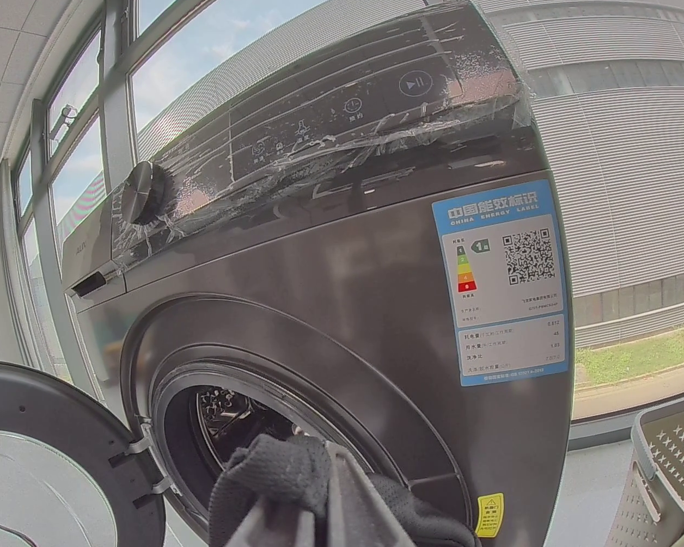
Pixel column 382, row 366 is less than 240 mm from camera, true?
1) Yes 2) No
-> 1)
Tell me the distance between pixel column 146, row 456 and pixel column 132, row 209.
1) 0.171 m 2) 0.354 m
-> 2)
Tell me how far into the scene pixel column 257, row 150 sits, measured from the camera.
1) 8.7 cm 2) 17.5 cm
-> 2)
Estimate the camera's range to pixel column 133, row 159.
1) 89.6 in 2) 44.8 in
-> 2)
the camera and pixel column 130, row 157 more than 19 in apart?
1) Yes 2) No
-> 1)
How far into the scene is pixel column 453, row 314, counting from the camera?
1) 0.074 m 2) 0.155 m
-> 2)
